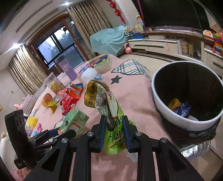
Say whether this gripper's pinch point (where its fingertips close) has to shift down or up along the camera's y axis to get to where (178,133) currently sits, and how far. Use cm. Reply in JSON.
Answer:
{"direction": "down", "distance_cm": 2.8}

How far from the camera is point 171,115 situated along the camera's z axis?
11.1cm

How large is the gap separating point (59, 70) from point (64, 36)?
1624mm

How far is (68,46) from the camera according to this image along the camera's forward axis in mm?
3020

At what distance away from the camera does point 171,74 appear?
0.683 feet

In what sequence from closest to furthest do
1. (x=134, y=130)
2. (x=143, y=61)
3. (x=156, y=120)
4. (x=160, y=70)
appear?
(x=134, y=130), (x=156, y=120), (x=160, y=70), (x=143, y=61)

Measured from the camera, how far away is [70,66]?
0.504m

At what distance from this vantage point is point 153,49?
1.193m

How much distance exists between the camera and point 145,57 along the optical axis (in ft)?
4.471

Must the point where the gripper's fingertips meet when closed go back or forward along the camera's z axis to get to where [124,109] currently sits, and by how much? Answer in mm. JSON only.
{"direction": "forward", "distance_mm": 66}

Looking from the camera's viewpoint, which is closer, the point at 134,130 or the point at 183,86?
the point at 134,130

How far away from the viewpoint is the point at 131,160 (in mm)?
110

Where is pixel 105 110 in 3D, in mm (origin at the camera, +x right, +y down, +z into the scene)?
(-11, 21, 118)

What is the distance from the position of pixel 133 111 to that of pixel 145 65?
47.81 inches

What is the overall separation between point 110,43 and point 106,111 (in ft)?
6.100

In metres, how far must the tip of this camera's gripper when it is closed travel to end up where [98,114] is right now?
0.106

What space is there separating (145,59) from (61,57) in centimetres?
132.9

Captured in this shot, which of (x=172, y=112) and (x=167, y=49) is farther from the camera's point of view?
(x=167, y=49)

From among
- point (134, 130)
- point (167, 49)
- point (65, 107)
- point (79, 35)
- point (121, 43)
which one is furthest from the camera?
point (79, 35)

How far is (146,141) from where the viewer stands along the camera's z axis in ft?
0.212

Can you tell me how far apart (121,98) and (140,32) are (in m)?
1.694

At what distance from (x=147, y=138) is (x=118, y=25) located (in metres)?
2.679

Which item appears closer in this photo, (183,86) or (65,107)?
(183,86)

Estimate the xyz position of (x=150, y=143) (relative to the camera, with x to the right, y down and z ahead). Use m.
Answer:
(0.032, 0.042, 0.062)

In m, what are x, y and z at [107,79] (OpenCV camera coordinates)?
(-0.024, -0.063, 0.332)

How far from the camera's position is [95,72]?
0.333 meters

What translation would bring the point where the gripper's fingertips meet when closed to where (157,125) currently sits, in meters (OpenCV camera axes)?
(0.079, 0.018, 0.005)
